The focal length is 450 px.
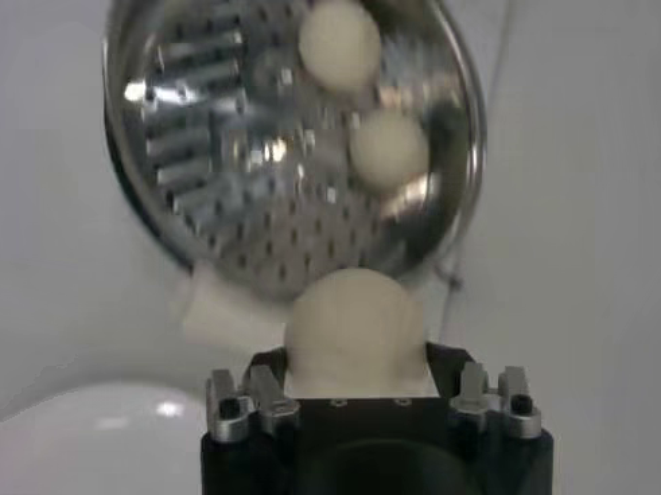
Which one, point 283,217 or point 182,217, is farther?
point 283,217

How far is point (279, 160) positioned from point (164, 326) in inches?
8.79

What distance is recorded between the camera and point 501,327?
54.3 cm

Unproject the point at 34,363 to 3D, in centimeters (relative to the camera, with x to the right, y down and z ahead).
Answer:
(-27.9, 11.0, 41.8)

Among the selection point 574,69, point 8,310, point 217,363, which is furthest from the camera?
point 574,69

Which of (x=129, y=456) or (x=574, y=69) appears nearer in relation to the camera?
(x=129, y=456)

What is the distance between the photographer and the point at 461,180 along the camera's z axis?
376 mm

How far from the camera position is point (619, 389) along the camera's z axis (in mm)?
405

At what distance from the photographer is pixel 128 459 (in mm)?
438

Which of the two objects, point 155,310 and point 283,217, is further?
point 155,310

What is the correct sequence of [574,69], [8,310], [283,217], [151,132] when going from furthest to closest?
1. [574,69]
2. [8,310]
3. [283,217]
4. [151,132]

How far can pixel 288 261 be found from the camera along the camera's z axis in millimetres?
377

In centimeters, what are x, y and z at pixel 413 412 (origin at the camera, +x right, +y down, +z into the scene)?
(3.0, 5.9, 15.7)

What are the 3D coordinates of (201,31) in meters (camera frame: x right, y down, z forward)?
(-0.104, -0.175, 0.363)

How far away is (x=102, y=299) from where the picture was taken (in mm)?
447

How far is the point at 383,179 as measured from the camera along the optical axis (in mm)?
387

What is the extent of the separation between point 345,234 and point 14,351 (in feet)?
1.07

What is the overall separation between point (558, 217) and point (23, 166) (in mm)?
585

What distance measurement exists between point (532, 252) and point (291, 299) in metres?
0.37

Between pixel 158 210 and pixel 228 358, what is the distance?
229 mm

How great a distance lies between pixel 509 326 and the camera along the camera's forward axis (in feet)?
1.75

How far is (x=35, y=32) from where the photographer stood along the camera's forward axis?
44.8 centimetres

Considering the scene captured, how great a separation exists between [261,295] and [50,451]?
28.3cm
